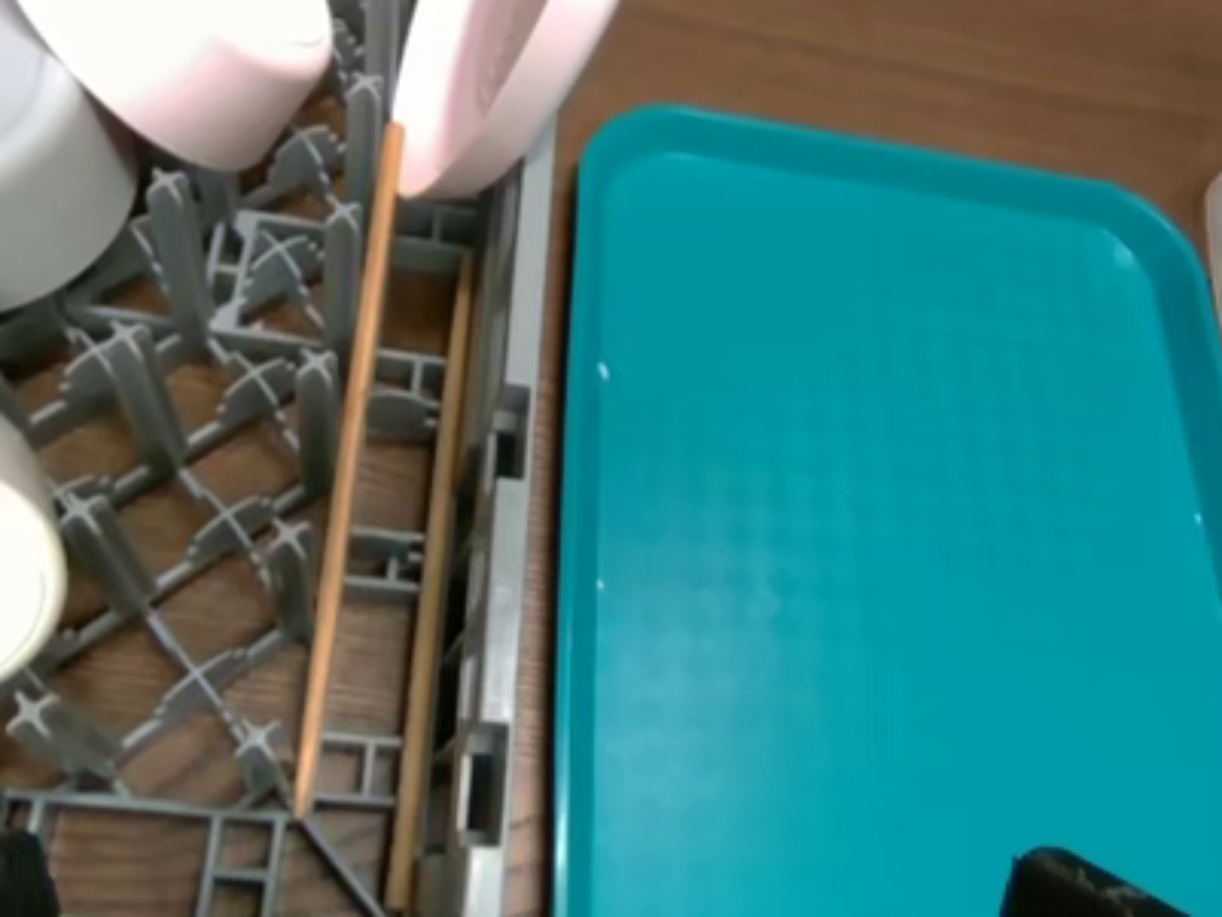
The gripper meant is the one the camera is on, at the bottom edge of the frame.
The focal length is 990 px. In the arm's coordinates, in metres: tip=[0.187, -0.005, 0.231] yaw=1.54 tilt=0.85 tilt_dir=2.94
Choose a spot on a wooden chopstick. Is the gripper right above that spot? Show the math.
Wooden chopstick: pixel (391, 135)
Going straight down, the gripper lands at: (383, 912)
Offset right in the image ≈ -0.017 m
Offset up in the image ≈ 0.249 m
Image right, in the arm's axes = (cos(yaw), sin(yaw)) = (cos(1.54), sin(1.54)) = (0.031, 1.000)
Image up, in the arm's axes = (-sin(yaw), cos(yaw)) = (-1.000, 0.031)
Move = offset right * image right + offset up * image up = -0.017 * (0.031, 1.000) + 0.249 * (-1.000, 0.031) = (-0.250, -0.009) m
New position = tip + move = (0.187, -0.005) + (-0.250, -0.009) = (-0.063, -0.014) m
Distance to move = sqrt((-0.250)^2 + (-0.009)^2) = 0.250 m
Lined up (within 0.02 m)? 0.250 >= 0.02, so no
